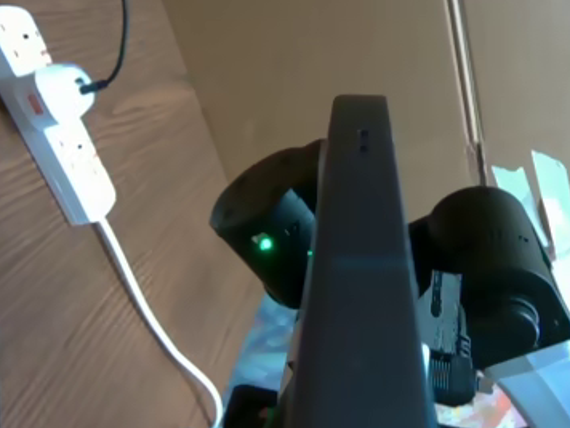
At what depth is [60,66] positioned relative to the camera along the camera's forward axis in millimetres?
489

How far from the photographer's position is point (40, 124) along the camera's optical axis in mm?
483

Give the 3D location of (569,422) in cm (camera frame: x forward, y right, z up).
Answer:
(28.6, 16.7, -12.3)

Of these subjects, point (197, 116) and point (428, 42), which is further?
point (197, 116)

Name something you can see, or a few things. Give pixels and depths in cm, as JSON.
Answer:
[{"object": "white socket strip", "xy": [69, 157], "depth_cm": 52.3}, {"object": "cardboard wall", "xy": [324, 13], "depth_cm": 78.7}]

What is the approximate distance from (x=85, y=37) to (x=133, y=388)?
1.303ft

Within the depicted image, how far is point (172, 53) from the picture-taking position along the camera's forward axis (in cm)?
83.0

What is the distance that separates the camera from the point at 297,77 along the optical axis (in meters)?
0.836

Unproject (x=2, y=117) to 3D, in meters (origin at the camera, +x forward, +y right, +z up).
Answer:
(0.490, -0.244, 0.084)

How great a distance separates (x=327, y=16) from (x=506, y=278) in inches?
25.82

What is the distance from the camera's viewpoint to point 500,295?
223 mm

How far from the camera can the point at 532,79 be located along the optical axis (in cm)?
76.9

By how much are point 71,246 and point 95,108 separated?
170 millimetres

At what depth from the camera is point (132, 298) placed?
2.016 ft

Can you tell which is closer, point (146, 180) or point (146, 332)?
point (146, 332)

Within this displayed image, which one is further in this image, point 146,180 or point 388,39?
point 388,39

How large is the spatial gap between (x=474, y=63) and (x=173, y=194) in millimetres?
493

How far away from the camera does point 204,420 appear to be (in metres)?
0.710
